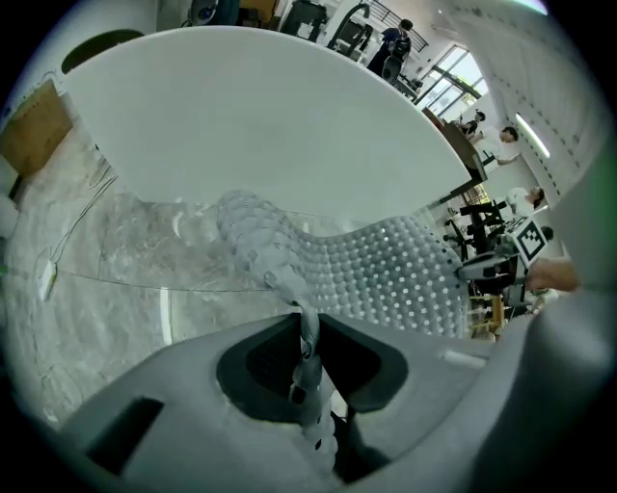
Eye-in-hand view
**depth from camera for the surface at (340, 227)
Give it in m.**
about 0.756 m

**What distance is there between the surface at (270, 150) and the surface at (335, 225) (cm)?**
about 49.0 cm

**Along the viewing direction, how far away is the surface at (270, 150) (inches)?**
about 14.0 in

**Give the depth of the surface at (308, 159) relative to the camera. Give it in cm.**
about 39.8 cm

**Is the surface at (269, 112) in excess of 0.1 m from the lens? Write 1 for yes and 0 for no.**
1

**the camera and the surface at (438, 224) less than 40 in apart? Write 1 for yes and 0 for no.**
0

